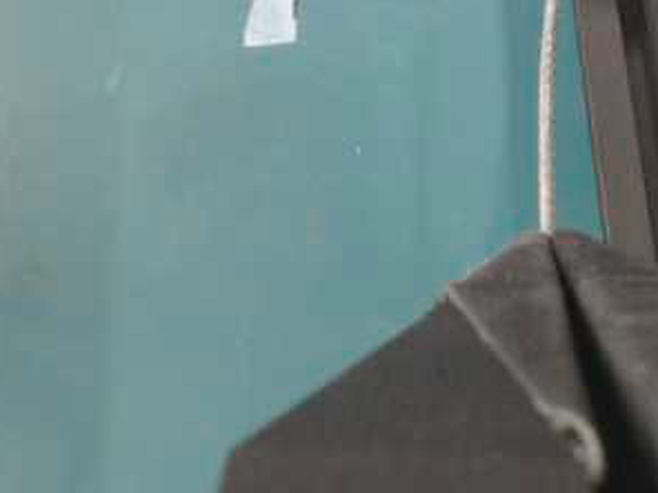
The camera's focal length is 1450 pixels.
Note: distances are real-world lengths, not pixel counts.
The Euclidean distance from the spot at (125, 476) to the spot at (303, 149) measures 68 mm.
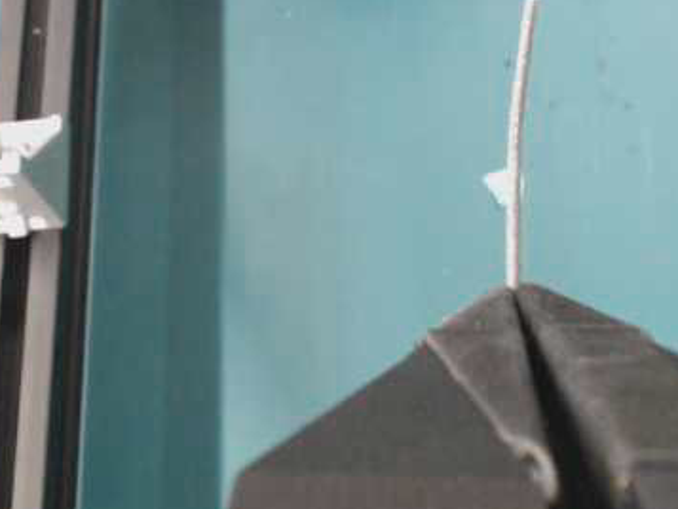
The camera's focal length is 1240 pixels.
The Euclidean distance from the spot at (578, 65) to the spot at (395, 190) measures 59 mm.
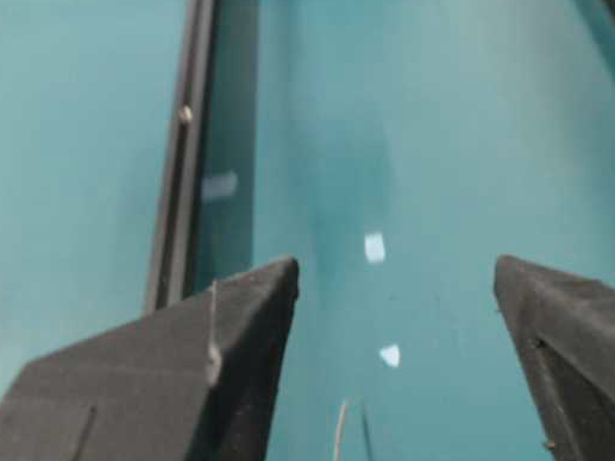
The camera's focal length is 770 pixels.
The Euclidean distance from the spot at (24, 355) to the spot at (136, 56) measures 270 mm.
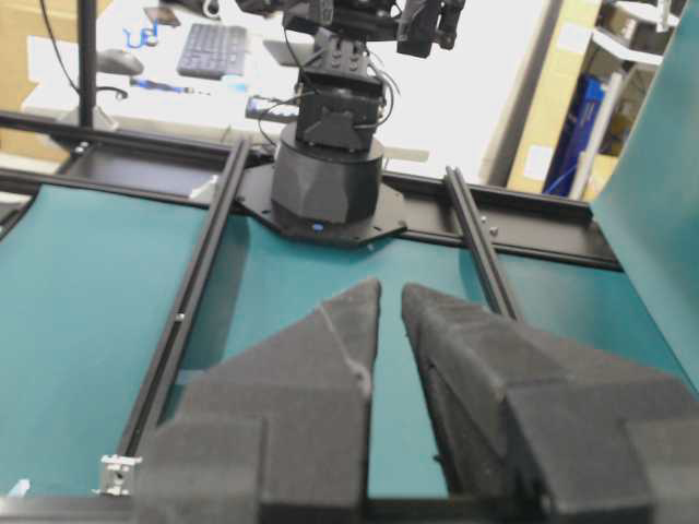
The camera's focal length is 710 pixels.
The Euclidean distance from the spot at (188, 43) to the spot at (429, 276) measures 1020 mm.
